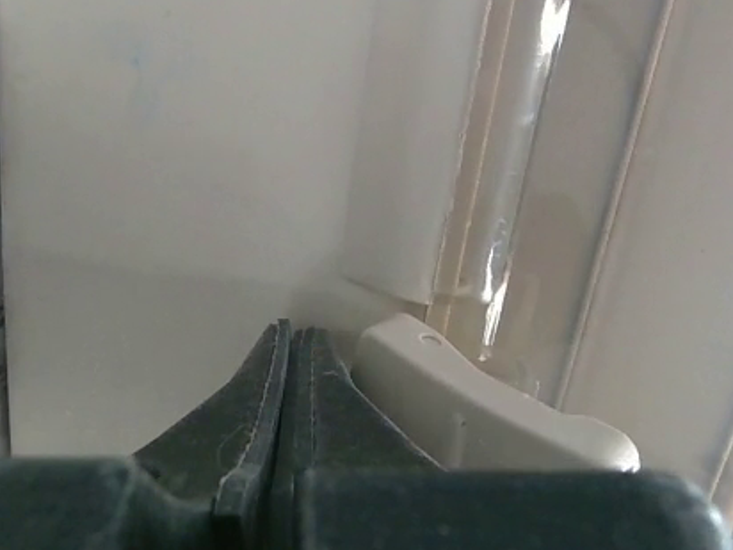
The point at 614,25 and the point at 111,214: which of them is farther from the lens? The point at 111,214
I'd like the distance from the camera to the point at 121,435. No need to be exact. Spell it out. Seven inches
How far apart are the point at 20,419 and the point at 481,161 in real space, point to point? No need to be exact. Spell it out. Six inches
